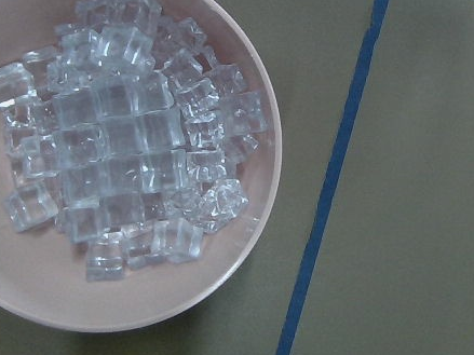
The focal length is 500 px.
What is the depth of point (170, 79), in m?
0.30
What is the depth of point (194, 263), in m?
0.31
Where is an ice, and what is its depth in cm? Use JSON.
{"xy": [29, 205], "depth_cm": 31.8}
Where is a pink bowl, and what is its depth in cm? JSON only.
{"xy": [29, 272], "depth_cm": 30.1}
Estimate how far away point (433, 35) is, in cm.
35.5
